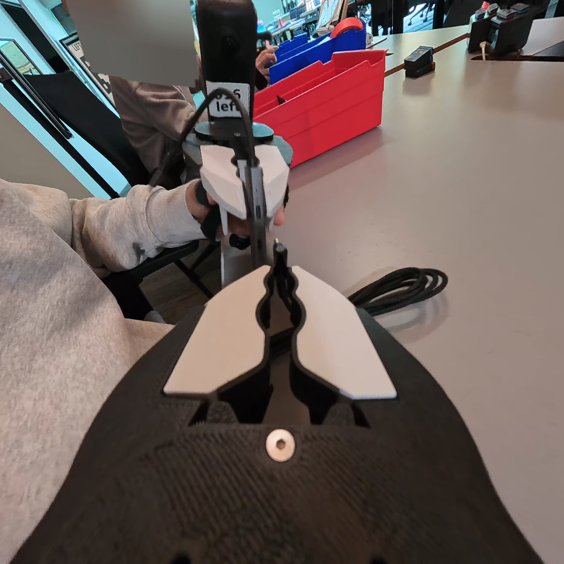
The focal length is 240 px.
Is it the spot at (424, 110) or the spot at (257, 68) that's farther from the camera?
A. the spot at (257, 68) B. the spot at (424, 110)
A
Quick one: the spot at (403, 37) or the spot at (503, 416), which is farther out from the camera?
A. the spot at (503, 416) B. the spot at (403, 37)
B
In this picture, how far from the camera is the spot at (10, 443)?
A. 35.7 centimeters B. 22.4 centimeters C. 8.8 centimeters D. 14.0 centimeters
D
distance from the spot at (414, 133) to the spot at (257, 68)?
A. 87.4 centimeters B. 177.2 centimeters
A
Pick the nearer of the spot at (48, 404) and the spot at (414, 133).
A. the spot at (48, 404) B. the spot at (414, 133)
A
